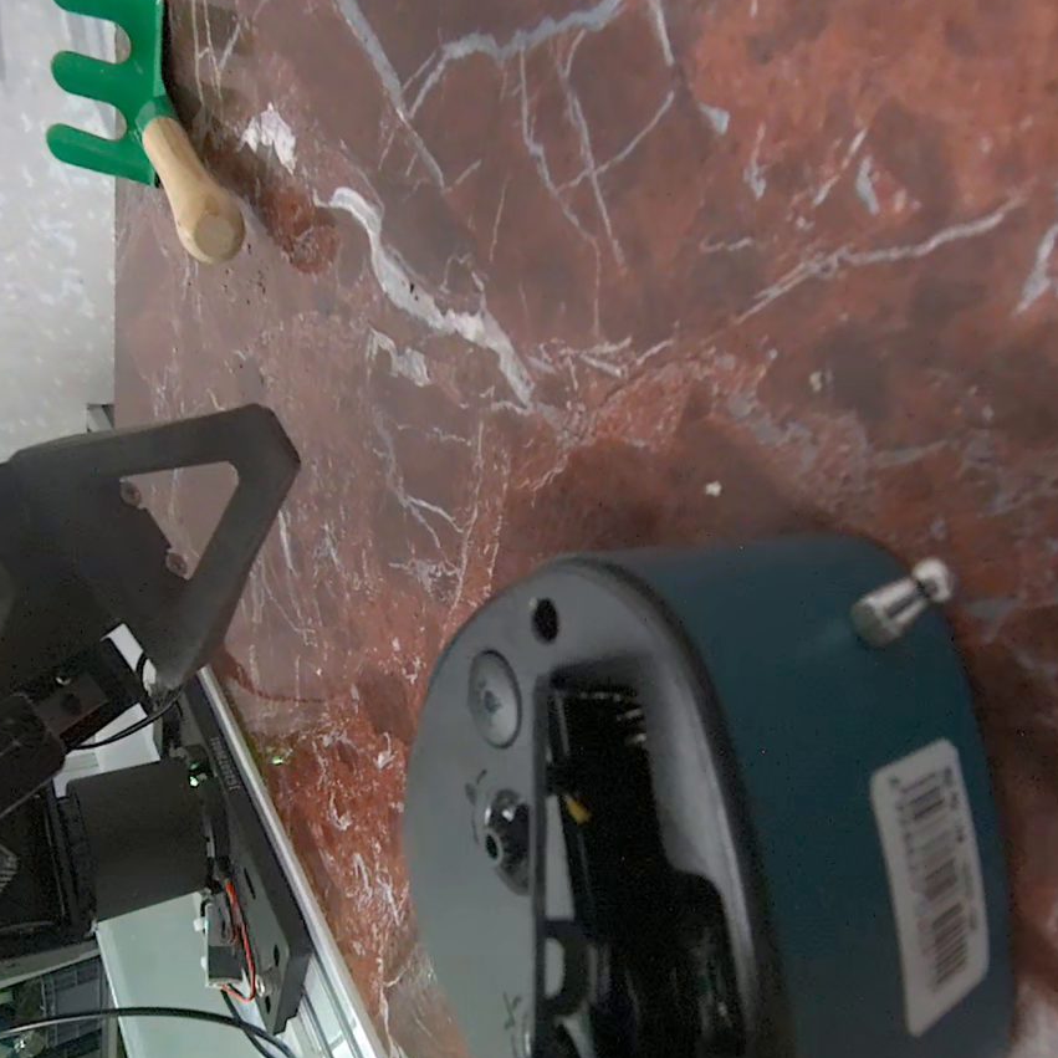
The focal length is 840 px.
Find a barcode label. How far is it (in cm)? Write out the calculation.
Position in the image: (918, 790)
Edge pixels: (914, 753), (953, 1005)
Span in pixels = sqrt((953 - 914)^2 + (1005 - 753)^2) = 255 px
Actual span ≈ 2.9 cm
Distance from the camera = focal length * actual span / span in pixels = 840 * 2.9 / 255 = 9.6 cm
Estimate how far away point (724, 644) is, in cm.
9.3
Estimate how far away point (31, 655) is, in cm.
20.8
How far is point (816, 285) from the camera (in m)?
0.13
